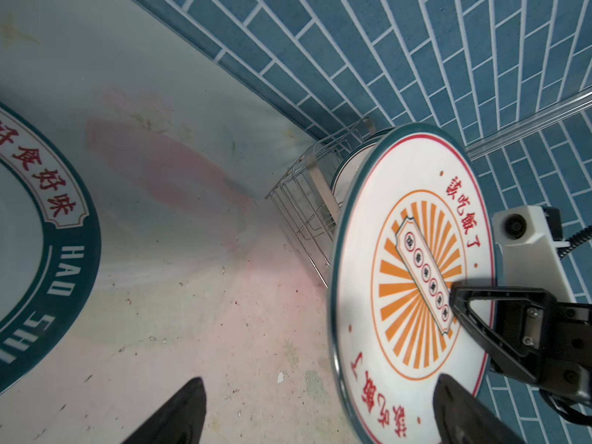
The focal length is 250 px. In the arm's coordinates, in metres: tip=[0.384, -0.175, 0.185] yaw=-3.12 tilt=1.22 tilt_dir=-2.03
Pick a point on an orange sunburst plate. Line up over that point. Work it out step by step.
Orange sunburst plate: at (415, 250)
Going straight down, the gripper lands at: (132, 393)
Gap right in the picture ≈ 0.057 m
Gap up in the picture ≈ 0.068 m
Picture right, in the arm's axes = (cos(yaw), sin(yaw)) = (cos(-3.12), sin(-3.12)) = (-1.000, -0.022)
Picture up, in the arm's axes = (-sin(yaw), cos(yaw)) = (0.022, -1.000)
Move = gap right * picture right + gap up * picture up = 0.057 * (-1.000, -0.022) + 0.068 * (0.022, -1.000) = (-0.056, -0.069) m
New position = tip + move = (0.384, -0.175) + (-0.056, -0.069) = (0.328, -0.244) m
Length of the move = sqrt((-0.056)^2 + (-0.069)^2) = 0.089 m
Lined up already (within 0.02 m)? 0.089 >= 0.02, so no
